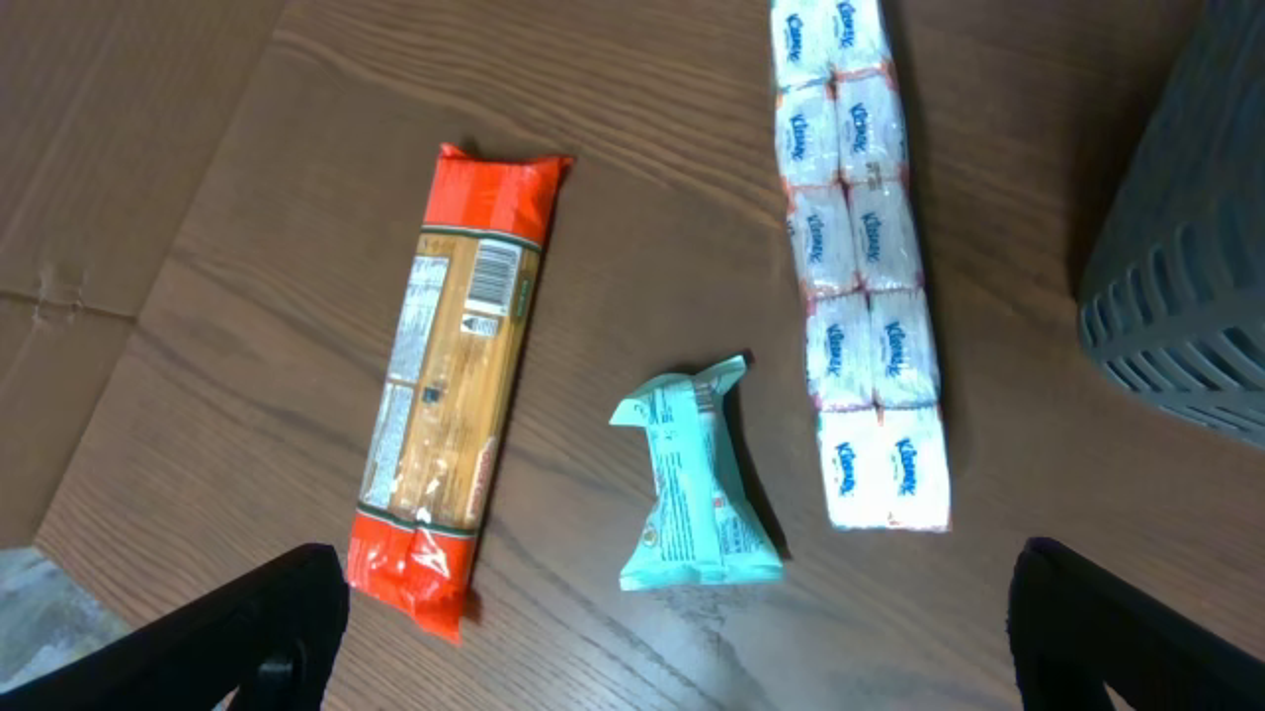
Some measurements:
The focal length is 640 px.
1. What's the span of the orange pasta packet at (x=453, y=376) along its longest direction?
At full length, the orange pasta packet at (x=453, y=376) measures close to 277 millimeters.
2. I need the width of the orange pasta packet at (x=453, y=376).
The real-world width of the orange pasta packet at (x=453, y=376) is close to 80 millimeters.
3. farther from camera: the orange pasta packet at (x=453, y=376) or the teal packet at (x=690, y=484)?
Looking at the orange pasta packet at (x=453, y=376) and the teal packet at (x=690, y=484), the one further back is the orange pasta packet.
